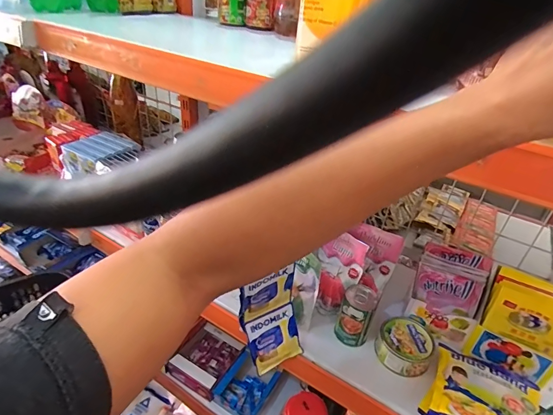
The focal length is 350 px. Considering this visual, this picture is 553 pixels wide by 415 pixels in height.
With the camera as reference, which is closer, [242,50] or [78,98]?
[242,50]

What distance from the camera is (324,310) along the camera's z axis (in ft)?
1.98

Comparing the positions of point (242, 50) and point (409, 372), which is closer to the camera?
point (409, 372)

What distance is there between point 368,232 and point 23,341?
1.572 feet

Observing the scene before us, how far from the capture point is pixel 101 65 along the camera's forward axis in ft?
1.57

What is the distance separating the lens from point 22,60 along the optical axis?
42.40 inches

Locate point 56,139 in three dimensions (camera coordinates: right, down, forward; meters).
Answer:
(-0.468, -0.145, 0.751)

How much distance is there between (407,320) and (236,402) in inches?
18.44

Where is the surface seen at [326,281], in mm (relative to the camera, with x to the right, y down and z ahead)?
(83, 122, 583)

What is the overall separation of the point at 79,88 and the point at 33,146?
247 millimetres

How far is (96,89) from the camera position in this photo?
1.07 metres

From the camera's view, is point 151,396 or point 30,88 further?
point 151,396

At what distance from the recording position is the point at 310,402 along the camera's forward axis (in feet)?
2.40

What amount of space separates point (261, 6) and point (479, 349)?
67.1cm

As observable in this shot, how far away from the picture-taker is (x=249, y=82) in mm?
451

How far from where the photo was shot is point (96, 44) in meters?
0.47

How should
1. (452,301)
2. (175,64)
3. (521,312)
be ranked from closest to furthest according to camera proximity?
(175,64), (521,312), (452,301)

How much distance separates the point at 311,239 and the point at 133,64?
0.35 metres

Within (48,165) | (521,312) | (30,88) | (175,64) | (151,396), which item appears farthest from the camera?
(151,396)

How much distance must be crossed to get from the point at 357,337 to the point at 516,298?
0.23 m

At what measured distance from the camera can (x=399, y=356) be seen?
513 mm

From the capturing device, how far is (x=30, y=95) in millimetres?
1023

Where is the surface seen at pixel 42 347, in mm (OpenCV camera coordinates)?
(-101, 61, 153)
